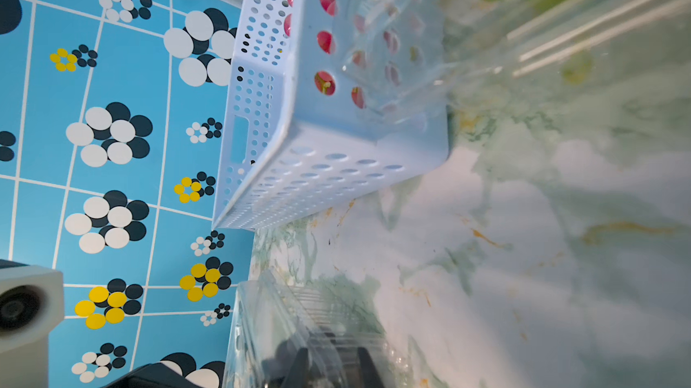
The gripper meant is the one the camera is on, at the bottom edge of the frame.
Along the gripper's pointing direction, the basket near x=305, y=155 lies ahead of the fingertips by 4.5 cm.
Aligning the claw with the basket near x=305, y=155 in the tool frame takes 0.8 cm left and 5.6 cm up.
